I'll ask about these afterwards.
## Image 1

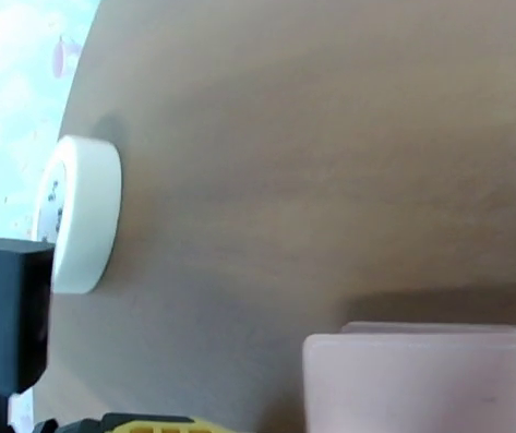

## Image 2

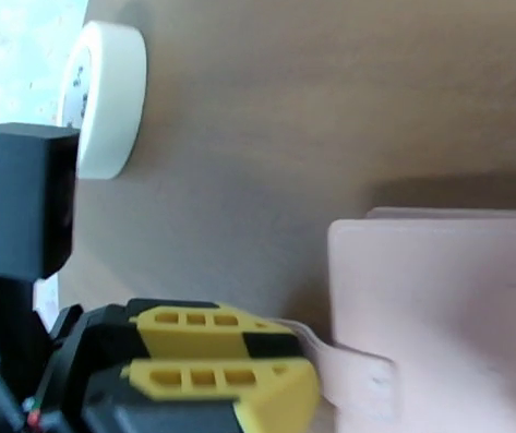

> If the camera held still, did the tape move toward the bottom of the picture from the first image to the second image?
No.
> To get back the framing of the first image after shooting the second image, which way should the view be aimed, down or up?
Up.
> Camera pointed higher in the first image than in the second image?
Yes.
